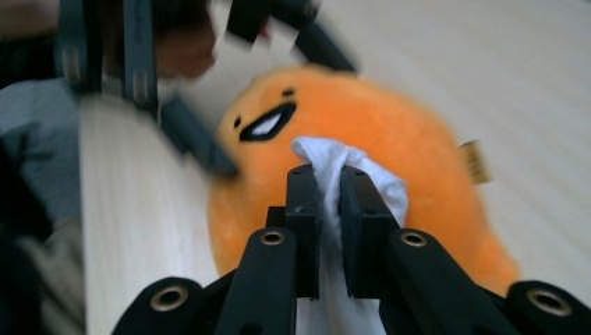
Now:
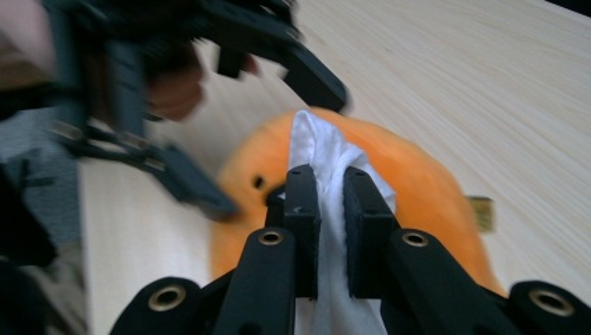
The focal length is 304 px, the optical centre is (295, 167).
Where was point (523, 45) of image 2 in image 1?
[549, 39]
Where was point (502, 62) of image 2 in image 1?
[526, 55]
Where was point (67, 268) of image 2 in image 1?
[64, 244]
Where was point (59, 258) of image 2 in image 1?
[56, 233]
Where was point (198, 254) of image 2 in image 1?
[202, 237]
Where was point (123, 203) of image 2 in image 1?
[125, 179]
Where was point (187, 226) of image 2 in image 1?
[191, 207]
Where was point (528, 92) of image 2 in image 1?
[553, 88]
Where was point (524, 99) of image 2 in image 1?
[549, 95]
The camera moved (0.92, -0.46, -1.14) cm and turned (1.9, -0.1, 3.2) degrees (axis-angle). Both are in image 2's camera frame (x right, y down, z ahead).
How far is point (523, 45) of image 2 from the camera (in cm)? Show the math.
Same point in image 1: (549, 39)
Lens distortion: small
Corrected for the turn = (549, 39) rotated by (-1.9, 0.1, -3.2) degrees = (539, 37)
Parallax in x = 539 - 523 = 16 px
Pixels from centre = 539 - 295 = 244 px
Depth = (focal length * move right - pixels from centre * move ahead) / parallax = (304 * 0.92 - 244 * (-1.14)) / 16 = (279.68 - (-278.16)) / 16 = 557.84 / 16 = 34.9 cm
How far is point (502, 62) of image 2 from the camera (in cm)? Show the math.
Same point in image 1: (526, 55)
Lens distortion: small
Corrected for the turn = (526, 55) rotated by (-1.9, 0.1, -3.2) degrees = (518, 54)
Parallax in x = 518 - 502 = 16 px
Pixels from centre = 518 - 295 = 223 px
Depth = (focal length * move right - pixels from centre * move ahead) / parallax = (304 * 0.92 - 223 * (-1.14)) / 16 = (279.68 - (-254.22)) / 16 = 533.9 / 16 = 33.4 cm
